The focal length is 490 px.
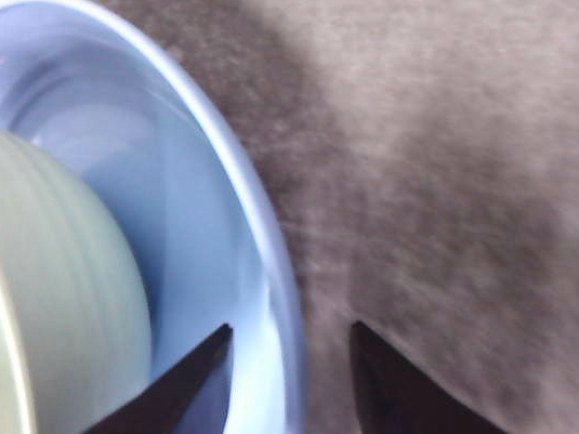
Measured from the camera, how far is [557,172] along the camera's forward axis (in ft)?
0.305

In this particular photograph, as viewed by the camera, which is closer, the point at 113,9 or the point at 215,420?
the point at 215,420

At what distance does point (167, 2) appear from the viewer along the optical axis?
0.451ft

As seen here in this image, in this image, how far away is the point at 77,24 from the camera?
0.137 m

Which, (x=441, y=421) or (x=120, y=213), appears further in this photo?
(x=120, y=213)

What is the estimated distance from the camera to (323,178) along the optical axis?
120mm

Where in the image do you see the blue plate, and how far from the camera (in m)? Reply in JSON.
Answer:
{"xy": [219, 213], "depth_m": 0.131}

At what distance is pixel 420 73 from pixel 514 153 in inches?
1.01

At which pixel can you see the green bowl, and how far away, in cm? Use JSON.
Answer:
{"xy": [22, 321], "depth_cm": 9.6}

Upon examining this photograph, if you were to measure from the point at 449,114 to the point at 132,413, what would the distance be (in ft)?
0.272

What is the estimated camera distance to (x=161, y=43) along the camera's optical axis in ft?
0.463

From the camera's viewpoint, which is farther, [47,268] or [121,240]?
[121,240]

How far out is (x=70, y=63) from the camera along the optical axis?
0.155 metres

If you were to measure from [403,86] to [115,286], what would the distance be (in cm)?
8.3

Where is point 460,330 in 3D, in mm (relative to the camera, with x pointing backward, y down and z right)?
(-107, 25, 37)

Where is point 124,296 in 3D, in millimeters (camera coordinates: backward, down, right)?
(-124, 20, -42)

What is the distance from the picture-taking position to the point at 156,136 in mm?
141

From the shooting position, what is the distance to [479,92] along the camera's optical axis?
0.099m
